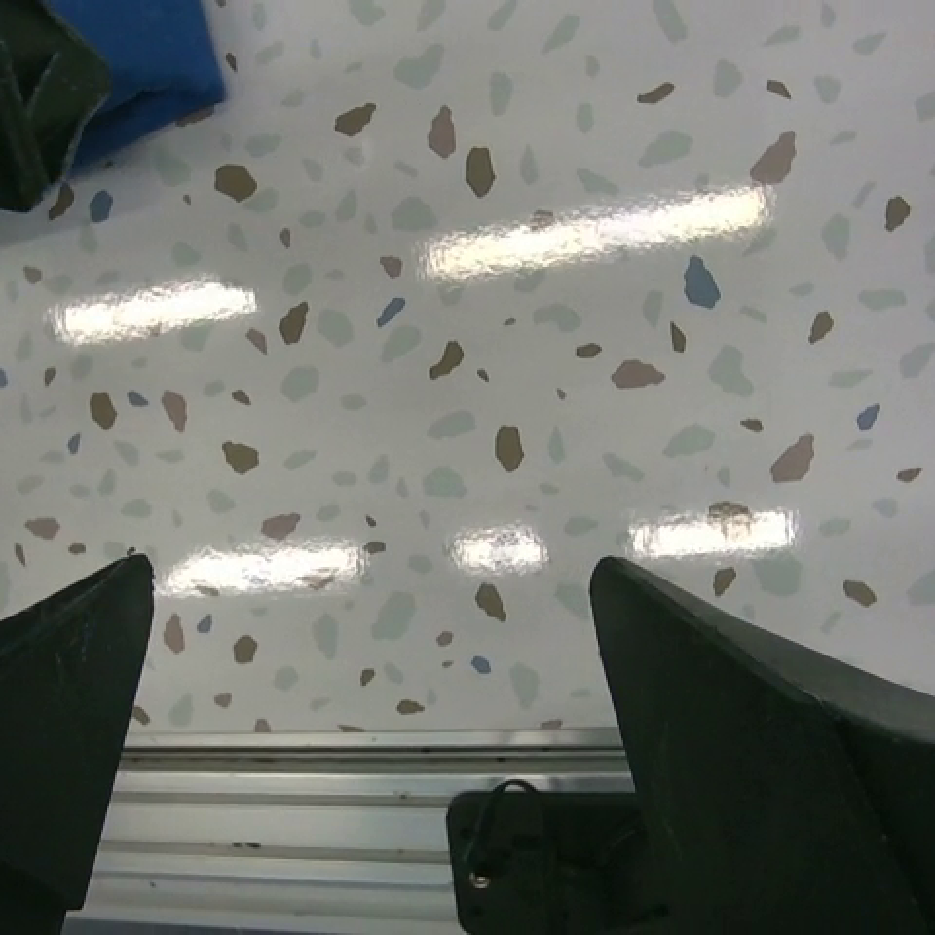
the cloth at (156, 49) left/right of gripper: Left
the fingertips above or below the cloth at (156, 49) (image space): Below
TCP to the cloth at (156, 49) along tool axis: 0.26m
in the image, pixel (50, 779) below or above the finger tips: Below
